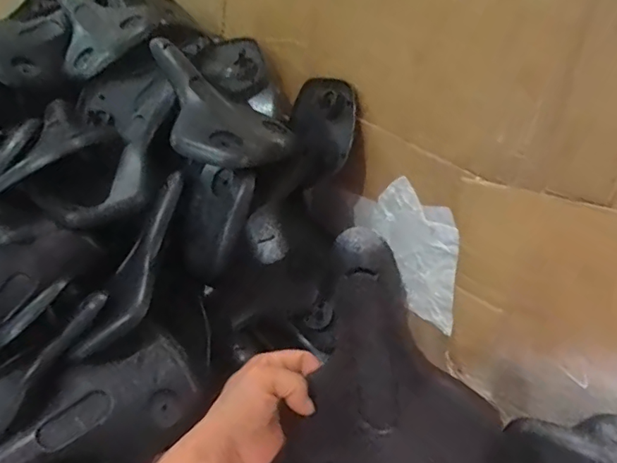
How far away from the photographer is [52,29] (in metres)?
0.851

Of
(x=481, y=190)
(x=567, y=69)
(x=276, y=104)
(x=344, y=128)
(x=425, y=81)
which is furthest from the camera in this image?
(x=276, y=104)

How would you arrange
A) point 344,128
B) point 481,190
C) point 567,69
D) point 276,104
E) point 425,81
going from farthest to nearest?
point 276,104 > point 344,128 > point 425,81 > point 481,190 > point 567,69

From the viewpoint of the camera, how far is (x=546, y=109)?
0.497 m

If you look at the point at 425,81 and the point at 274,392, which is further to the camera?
the point at 425,81

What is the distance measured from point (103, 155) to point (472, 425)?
54.7cm

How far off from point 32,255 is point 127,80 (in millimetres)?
289

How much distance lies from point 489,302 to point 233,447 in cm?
32.1

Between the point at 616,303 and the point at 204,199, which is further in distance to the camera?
the point at 204,199

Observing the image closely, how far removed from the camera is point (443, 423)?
0.389m

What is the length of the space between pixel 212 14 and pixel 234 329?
0.648 meters

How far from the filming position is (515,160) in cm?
54.9

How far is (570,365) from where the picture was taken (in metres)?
0.527

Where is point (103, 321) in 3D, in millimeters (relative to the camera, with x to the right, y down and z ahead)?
(-236, 103, 594)

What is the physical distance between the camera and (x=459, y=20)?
56.7 cm

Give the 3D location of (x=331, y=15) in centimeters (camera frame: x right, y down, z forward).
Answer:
(3.3, -31.5, 76.0)

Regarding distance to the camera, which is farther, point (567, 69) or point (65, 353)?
point (65, 353)

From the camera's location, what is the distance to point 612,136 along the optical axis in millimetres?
434

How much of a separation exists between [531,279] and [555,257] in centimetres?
3.5

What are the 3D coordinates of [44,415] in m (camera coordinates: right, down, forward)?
(-0.286, 0.199, 0.558)

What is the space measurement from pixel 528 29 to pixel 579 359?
324 millimetres

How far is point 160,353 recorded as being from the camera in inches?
23.66

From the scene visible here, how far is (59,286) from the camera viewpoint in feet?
1.870
